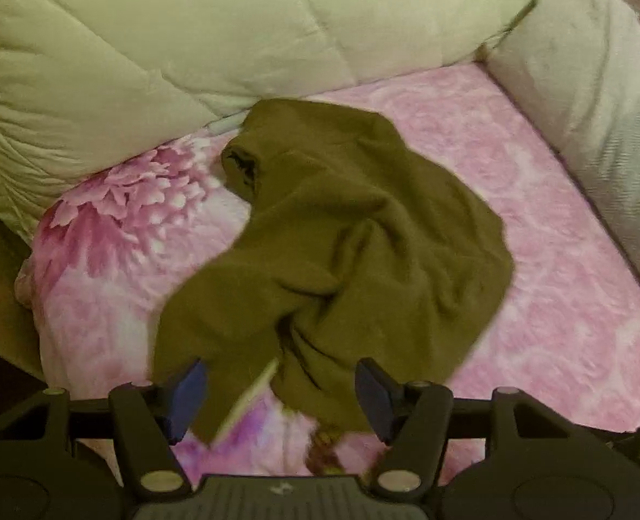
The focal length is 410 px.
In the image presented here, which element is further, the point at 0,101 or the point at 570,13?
the point at 570,13

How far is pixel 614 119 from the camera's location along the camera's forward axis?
0.505 metres

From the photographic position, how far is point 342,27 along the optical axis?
0.448 meters

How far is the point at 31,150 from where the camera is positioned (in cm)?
34.8

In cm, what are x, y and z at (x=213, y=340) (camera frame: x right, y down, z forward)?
(-8.2, 6.2, 30.3)

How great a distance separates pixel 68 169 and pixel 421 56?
0.527m

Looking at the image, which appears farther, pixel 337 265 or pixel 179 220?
pixel 179 220

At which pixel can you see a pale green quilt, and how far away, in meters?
(137, 30), 0.324 meters

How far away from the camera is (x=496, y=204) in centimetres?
48.0

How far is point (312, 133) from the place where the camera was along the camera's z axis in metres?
0.447

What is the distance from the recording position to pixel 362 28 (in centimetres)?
46.6

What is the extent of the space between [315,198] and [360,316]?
0.109 metres

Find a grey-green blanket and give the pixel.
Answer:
[626, 138]

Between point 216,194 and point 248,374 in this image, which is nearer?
point 248,374

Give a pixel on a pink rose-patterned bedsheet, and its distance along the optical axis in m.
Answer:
(561,258), 0.469 m

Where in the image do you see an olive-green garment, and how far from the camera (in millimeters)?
[343,247], 337 millimeters

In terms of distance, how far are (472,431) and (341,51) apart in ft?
1.628

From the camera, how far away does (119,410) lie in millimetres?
79

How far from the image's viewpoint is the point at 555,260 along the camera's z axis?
1.522ft

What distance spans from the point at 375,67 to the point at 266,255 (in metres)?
0.354

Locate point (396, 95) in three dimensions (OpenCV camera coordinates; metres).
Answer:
(0.112, -0.234, 0.542)
